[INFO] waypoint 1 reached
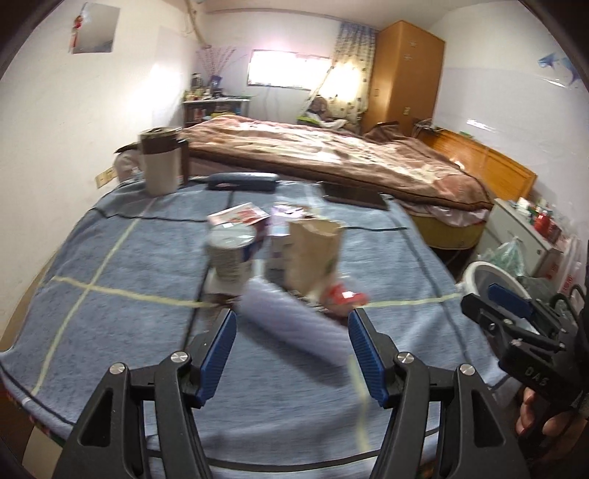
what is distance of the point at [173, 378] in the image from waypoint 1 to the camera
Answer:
Roughly 61 mm from the viewpoint.
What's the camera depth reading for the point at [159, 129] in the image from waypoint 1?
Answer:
Approximately 339 mm.
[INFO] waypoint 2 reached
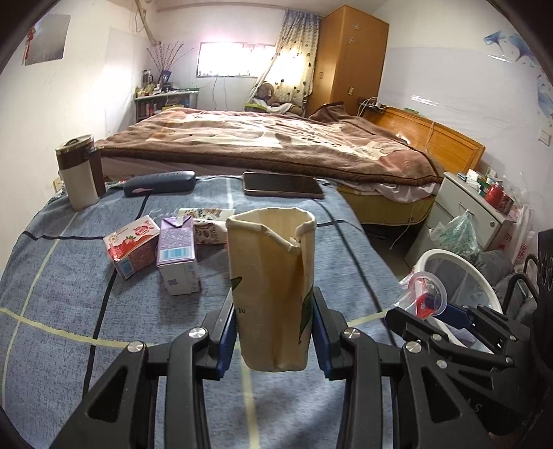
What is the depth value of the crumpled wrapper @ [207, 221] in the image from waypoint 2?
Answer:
239 mm.
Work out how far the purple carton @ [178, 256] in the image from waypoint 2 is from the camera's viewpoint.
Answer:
Close to 179 mm.
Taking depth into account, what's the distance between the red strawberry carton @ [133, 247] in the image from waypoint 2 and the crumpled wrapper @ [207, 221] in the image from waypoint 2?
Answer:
I get 93 mm.
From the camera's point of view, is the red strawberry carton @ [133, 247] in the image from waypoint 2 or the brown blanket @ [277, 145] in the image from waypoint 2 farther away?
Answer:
I'd go with the brown blanket.
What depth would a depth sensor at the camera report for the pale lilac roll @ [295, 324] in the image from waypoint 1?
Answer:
183 mm.
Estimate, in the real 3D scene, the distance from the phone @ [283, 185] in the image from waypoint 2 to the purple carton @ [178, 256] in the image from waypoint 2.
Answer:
Looks like 278 mm.
